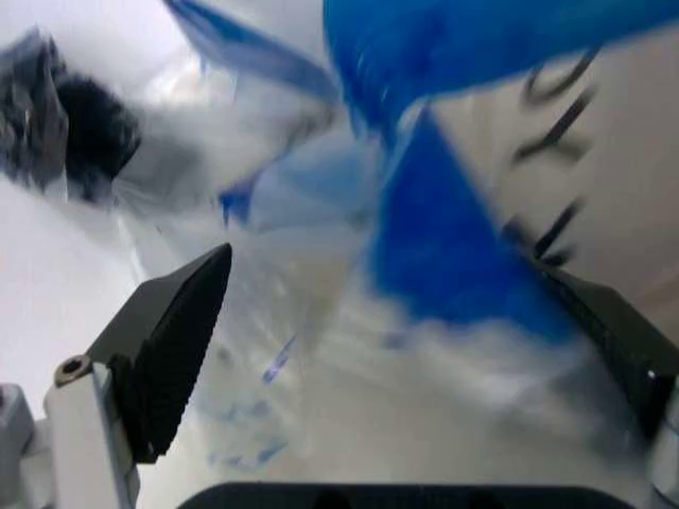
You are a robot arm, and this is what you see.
Question: between the spot at 248,302 and the spot at 41,176 which is further from camera
Options: the spot at 248,302 | the spot at 41,176
Answer: the spot at 248,302

Question: What depth does the camera see the spot at 37,65 at?
Options: 1.4 inches | 3.1 inches | 6.7 inches
Answer: 6.7 inches

Question: quick q: the spot at 76,145 under 9.4 inches from the cam?
Options: Yes | No
Answer: Yes

Question: How far is the spot at 64,129 from where the picture was taken?
Options: 6.9 inches | 3.2 inches
Answer: 6.9 inches

Question: How long would a straight line from the spot at 248,302 to the spot at 37,65 be?
Options: 43.4 inches | 11.4 inches | 22.2 inches | 5.8 inches
Answer: 5.8 inches

Question: how far away is the spot at 202,77 from the camera in this shot
Options: 4.3 inches | 17.1 inches | 34.2 inches | 8.6 inches
Answer: 8.6 inches

Question: How far away from the viewer does the spot at 220,233 sit?
Options: 9.1 inches | 5.8 inches
Answer: 9.1 inches

Question: I'm wondering how far the spot at 41,176 is from the spot at 76,145.
Options: 1.8 inches | 0.8 inches
Answer: 0.8 inches

